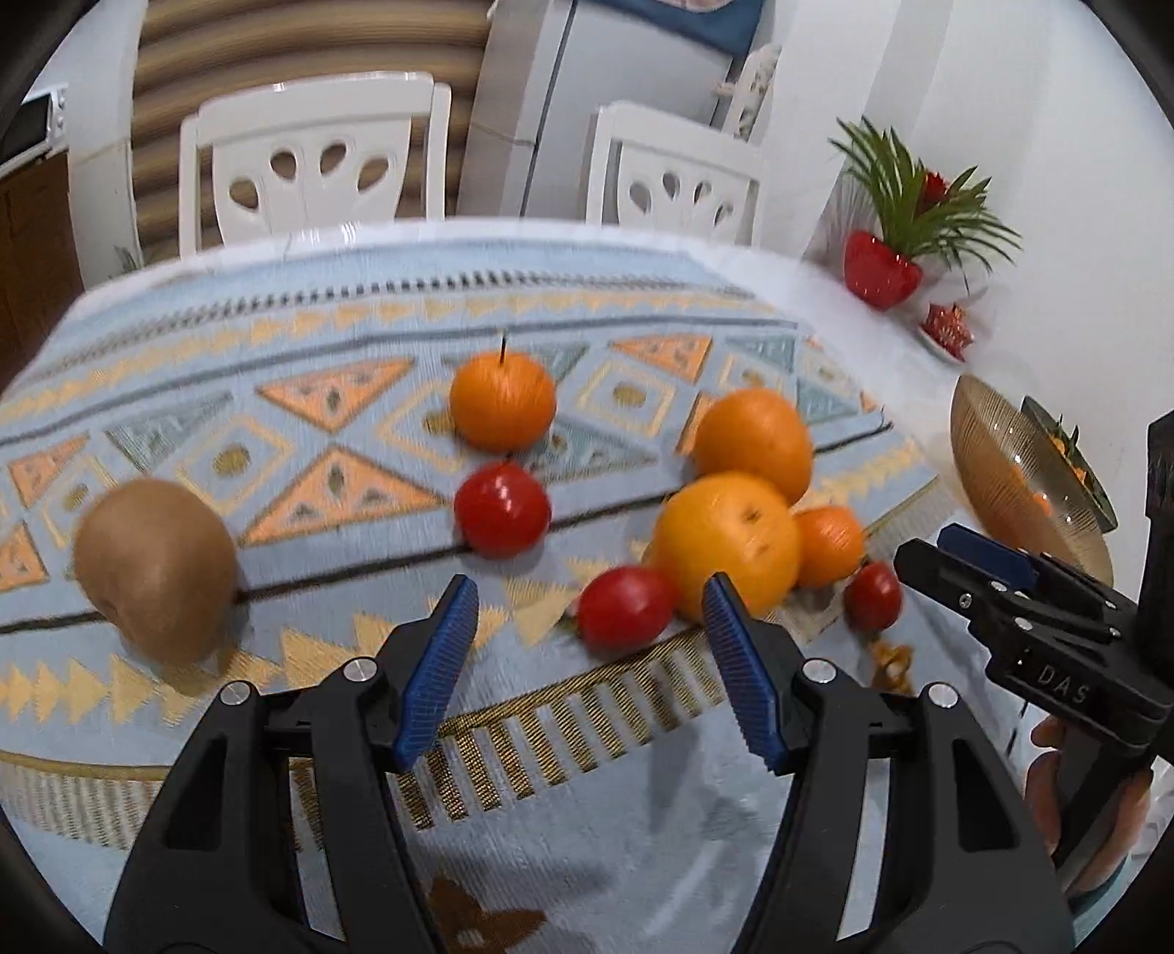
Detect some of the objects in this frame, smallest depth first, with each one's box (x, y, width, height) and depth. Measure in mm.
1. red cherry tomato: [577, 566, 99, 85]; 135 mm
2. orange fruit: [645, 473, 156, 149]; 141 mm
3. red cherry tomato: [453, 462, 99, 97]; 145 mm
4. orange fruit: [795, 506, 70, 82]; 163 mm
5. red cherry tomato: [844, 561, 59, 71]; 166 mm
6. orange fruit: [692, 387, 122, 118]; 175 mm
7. orange fruit: [449, 352, 107, 102]; 176 mm
8. small red ornament: [921, 303, 53, 58]; 558 mm
9. white wooden chair: [586, 102, 178, 142]; 568 mm
10. red plant pot: [844, 230, 79, 80]; 601 mm

